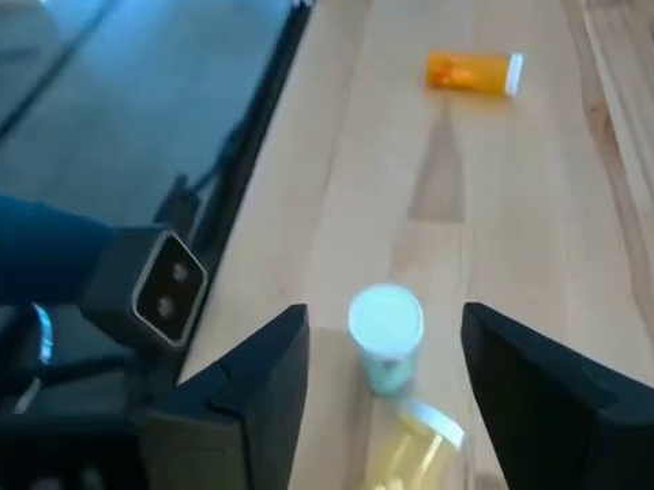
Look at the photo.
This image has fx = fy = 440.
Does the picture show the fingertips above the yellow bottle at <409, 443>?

yes

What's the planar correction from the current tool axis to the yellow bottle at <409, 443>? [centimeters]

right by 1.3 cm, down by 8.2 cm

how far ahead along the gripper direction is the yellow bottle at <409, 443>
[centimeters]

4.3 cm

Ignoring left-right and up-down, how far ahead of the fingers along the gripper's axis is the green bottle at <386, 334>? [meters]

0.036 m

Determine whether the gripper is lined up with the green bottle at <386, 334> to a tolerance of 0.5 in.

no

